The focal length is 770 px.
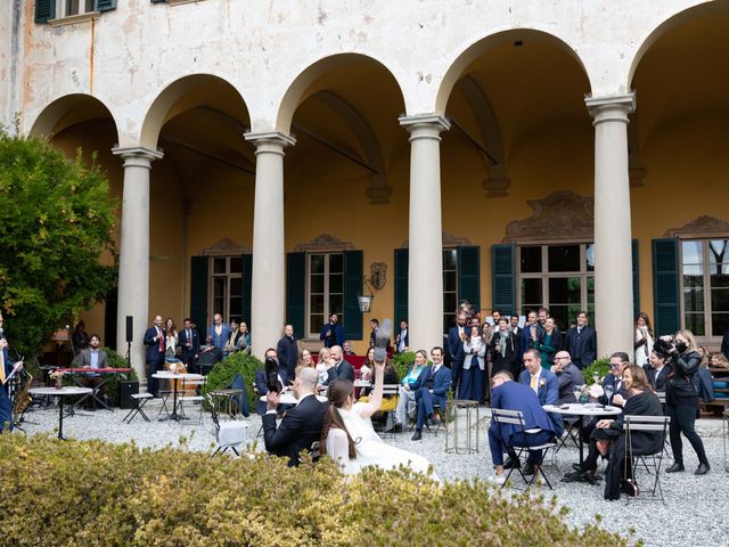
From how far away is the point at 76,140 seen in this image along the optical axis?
58.1ft

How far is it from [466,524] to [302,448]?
2049 millimetres

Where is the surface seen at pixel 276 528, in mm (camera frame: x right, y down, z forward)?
(-424, 1222, 3707)

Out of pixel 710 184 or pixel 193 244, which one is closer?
pixel 710 184

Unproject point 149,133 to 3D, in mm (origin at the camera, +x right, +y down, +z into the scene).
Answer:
(-4303, -2797, 15477)

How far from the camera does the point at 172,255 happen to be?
21031 millimetres

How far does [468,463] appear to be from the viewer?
354 inches

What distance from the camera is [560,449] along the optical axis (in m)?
9.87

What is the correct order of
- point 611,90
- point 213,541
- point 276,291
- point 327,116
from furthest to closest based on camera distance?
point 327,116
point 276,291
point 611,90
point 213,541

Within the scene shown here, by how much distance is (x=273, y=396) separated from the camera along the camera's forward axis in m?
5.54

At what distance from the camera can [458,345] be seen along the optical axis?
13.6 meters

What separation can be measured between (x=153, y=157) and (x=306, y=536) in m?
13.1

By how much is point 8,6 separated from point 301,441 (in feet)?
49.4

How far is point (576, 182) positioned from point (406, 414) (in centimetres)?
863

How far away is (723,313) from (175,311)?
1353 cm

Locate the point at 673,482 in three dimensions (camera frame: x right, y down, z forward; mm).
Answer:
(3210, 2170, 8016)

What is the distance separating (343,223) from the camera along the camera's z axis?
19812 millimetres

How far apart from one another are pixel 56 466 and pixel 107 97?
12501 millimetres

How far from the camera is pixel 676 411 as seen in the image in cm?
840

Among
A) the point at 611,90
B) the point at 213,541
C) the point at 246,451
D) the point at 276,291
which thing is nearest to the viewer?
the point at 213,541

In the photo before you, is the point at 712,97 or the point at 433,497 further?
the point at 712,97

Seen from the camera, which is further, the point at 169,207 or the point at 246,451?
the point at 169,207

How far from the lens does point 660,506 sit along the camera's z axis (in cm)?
700
